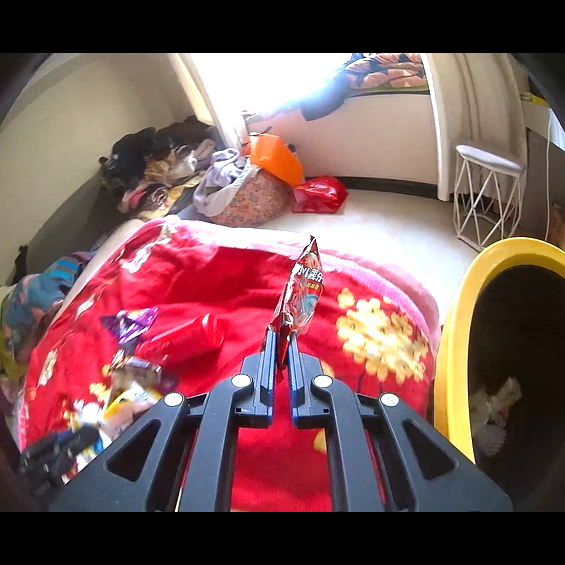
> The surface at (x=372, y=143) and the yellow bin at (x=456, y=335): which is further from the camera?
My answer is the surface at (x=372, y=143).
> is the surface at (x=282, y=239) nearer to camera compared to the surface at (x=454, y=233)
yep
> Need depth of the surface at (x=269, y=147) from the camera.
About 117.4 cm.
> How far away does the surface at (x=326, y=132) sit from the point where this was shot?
It's about 113.6 cm away.
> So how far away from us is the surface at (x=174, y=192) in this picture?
Somewhere near 141.2 cm.
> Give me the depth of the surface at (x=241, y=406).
About 6.8 cm from the camera.
